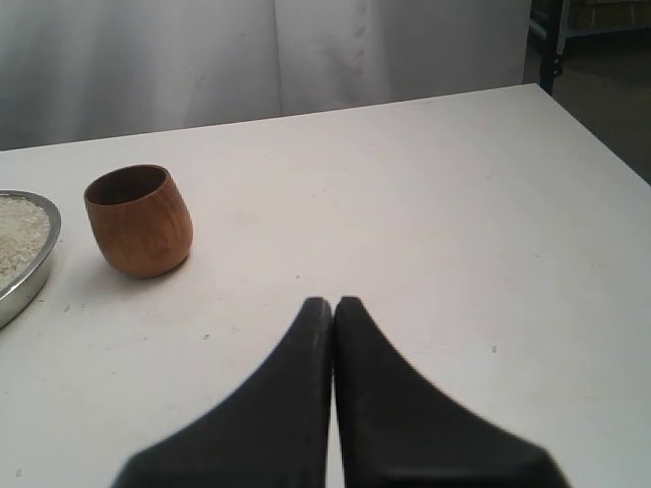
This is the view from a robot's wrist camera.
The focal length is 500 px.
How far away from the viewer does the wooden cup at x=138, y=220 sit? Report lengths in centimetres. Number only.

38.9

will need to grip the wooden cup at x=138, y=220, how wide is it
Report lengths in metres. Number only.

0.074

